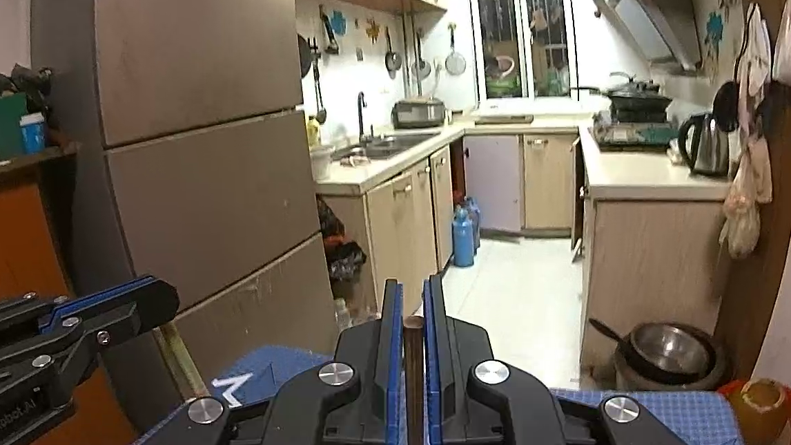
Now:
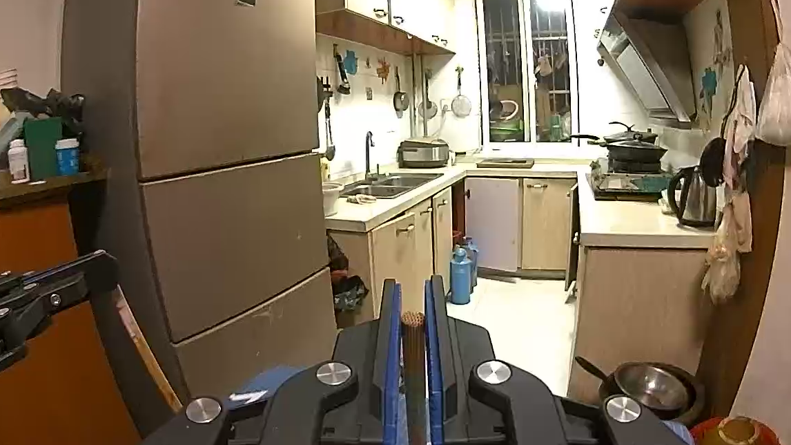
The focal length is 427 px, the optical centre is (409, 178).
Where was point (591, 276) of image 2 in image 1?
[600, 231]
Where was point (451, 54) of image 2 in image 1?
[443, 11]
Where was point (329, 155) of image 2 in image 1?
[320, 118]
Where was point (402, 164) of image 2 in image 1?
[396, 125]
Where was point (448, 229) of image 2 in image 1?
[447, 189]
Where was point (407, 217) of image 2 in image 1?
[404, 177]
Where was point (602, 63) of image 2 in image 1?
[599, 15]
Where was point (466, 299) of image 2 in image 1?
[470, 261]
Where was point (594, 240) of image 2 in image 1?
[603, 193]
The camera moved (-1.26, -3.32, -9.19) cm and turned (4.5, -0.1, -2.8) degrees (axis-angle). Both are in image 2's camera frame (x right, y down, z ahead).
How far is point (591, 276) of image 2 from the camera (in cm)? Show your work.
Same point in image 1: (600, 231)
Lens distortion: too large to triangulate
Depth ≈ 133.0 cm
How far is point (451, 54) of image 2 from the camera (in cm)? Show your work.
Same point in image 1: (443, 11)
Lens distortion: too large to triangulate
Depth ≈ 328.8 cm
